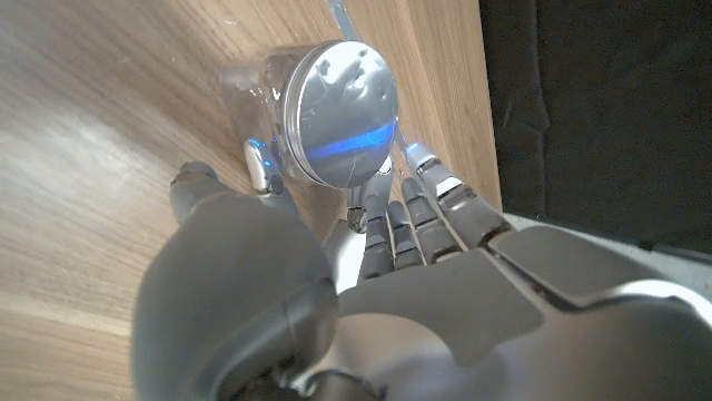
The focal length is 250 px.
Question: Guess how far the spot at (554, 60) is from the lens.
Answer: roughly 39.5 centimetres

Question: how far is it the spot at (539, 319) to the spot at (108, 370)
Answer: roughly 30.8 centimetres

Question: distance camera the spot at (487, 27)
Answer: roughly 41.4 centimetres

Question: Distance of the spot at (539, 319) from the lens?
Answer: roughly 5.1 centimetres

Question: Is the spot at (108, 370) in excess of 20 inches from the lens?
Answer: no

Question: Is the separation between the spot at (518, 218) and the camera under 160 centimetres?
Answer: yes

